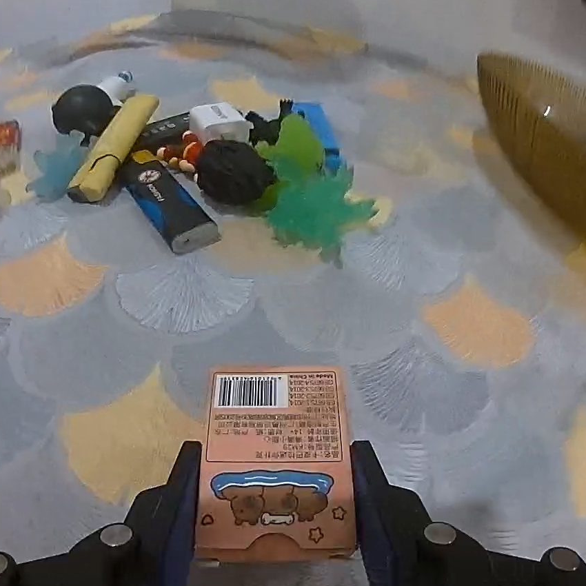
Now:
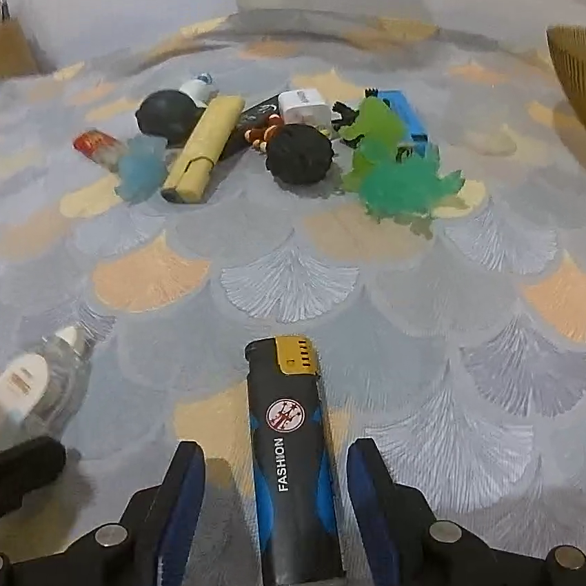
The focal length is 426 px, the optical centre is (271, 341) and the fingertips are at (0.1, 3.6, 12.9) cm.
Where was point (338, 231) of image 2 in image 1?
[239, 242]
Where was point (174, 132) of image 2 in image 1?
[87, 130]
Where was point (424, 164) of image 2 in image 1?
[335, 183]
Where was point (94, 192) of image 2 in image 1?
[3, 186]
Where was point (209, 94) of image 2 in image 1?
[127, 92]
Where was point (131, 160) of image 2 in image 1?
[44, 156]
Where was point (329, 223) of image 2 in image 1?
[231, 233]
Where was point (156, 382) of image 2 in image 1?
[46, 390]
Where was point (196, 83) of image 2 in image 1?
[116, 80]
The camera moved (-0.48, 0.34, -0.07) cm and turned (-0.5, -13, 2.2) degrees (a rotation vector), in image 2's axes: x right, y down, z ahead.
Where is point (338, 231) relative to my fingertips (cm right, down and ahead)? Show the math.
Same point in image 1: (239, 242)
Lens distortion: small
Without the rotation = (239, 242) rotated by (0.5, 13, -2.2) degrees = (332, 237)
Shift in x = 332 - 338 = -6 px, too small to triangulate
Depth by eye ~ 18.5 cm
Right of the camera ~ 3.0 cm
Down from the camera ~ -4.9 cm
From the fingertips = (right, down, depth) - fingertips = (3.0, -4.9, 18.5) - (0.1, 3.6, 12.9) = (2.9, -8.5, 5.6) cm
Between the fingers? no
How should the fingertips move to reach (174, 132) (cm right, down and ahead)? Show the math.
Same point in image 1: (87, 130)
Lens distortion: too large to triangulate
Depth by eye ~ 24.2 cm
Right of the camera ~ -6.2 cm
Down from the camera ~ -13.3 cm
From the fingertips = (right, down, depth) - fingertips = (-6.2, -13.3, 24.2) - (0.1, 3.6, 12.9) = (-6.3, -16.9, 11.3) cm
Between the fingers? no
